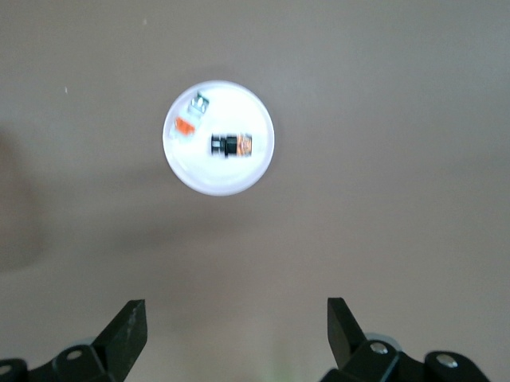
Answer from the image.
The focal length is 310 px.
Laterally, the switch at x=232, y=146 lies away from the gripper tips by 27 mm left.
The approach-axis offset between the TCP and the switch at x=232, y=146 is 375 mm.
